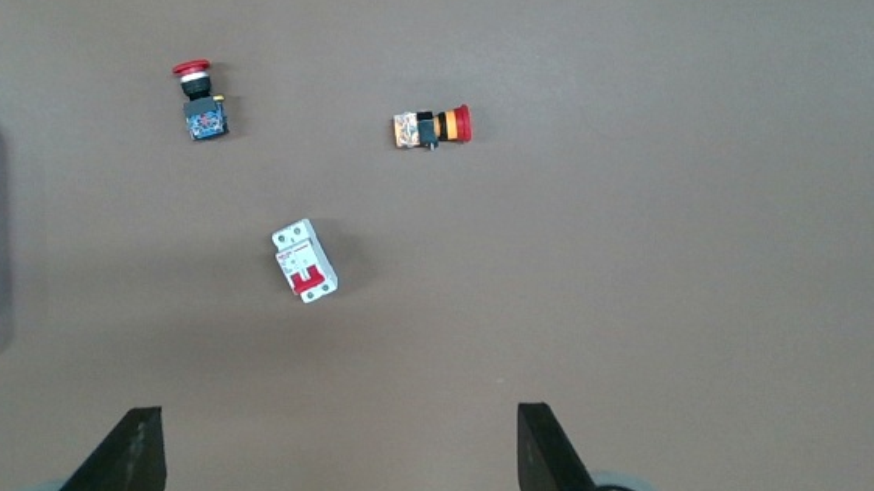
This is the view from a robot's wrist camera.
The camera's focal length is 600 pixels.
Q1. Quick question, how long is the circuit breaker? Give it in centimetres. No need to be exact. Leave out the unit.
A1. 8

Q2. What's the camera depth reading for the striped pushbutton? Give it in centimetres. No need to be exact. Leave out the unit.
A2. 61

Q3. how far is it the red emergency-stop button at pixel (199, 100) to the circuit breaker at pixel (304, 263)
Give it in centimetres. No need to be exact. Leave out the unit.
A3. 20

Q4. How much jaw opening does the circuit breaker require? Give it in centimetres. No need to be exact. Leave out the unit.
A4. 5

Q5. At what distance from the camera does the red emergency-stop button appear? Give it in centimetres. No need to be exact. Leave out the unit.
A5. 60

Q6. depth from camera for the circuit breaker
Give it in centimetres. No need to be exact. Leave out the unit.
A6. 58

